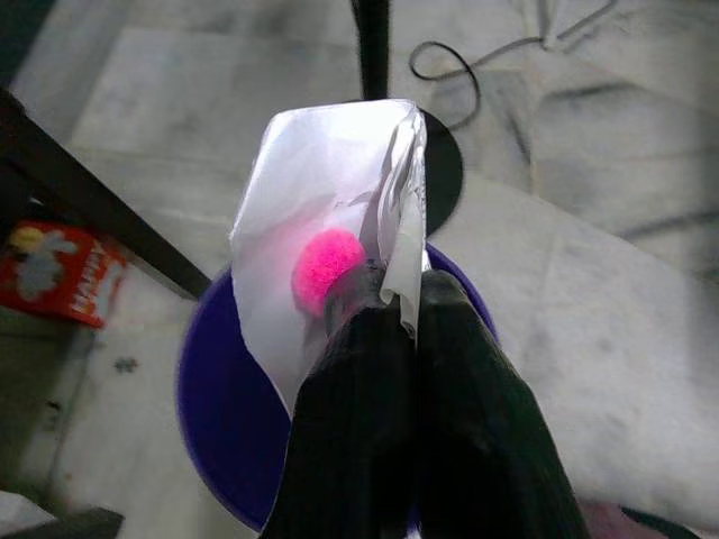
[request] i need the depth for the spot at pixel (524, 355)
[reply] 0.666 m.
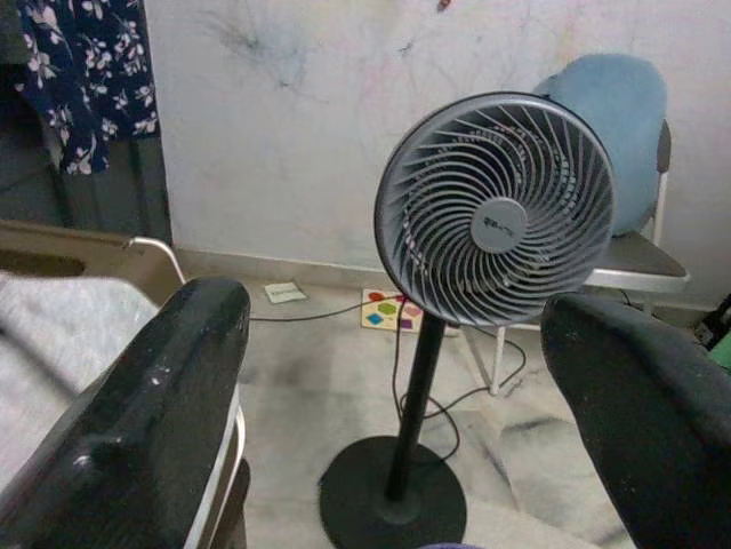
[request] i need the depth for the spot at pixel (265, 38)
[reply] 1.165 m.
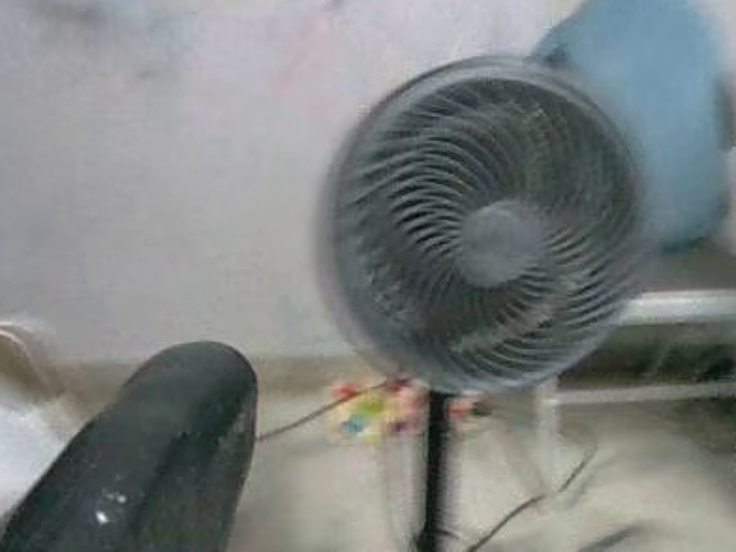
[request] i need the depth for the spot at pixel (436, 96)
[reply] 0.551 m.
